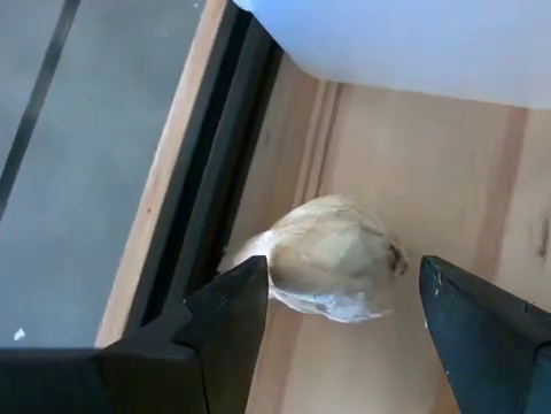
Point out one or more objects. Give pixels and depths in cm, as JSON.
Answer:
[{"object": "whitish garlic bulb", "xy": [330, 258], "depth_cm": 10.6}]

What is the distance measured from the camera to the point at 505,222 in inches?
4.54

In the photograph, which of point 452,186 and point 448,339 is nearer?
point 448,339

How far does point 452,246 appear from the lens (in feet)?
0.392

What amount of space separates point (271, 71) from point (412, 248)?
8.9 centimetres

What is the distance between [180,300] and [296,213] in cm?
5.4

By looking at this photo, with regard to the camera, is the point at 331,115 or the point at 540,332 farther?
the point at 331,115

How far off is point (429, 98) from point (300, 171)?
0.055m

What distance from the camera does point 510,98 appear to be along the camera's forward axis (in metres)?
0.114

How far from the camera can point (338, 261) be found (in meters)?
0.105

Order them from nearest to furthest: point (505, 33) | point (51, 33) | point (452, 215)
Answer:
1. point (505, 33)
2. point (452, 215)
3. point (51, 33)

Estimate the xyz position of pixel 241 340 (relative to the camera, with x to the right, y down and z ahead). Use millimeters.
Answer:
(-7, 29, 80)

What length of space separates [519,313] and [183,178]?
11.3 centimetres

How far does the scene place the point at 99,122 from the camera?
137.0 cm

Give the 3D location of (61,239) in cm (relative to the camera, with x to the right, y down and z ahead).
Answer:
(-71.1, 11.0, 131.7)

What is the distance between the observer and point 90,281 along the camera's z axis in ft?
4.091

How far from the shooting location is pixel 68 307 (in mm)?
1254

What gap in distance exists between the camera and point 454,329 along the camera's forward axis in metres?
0.081
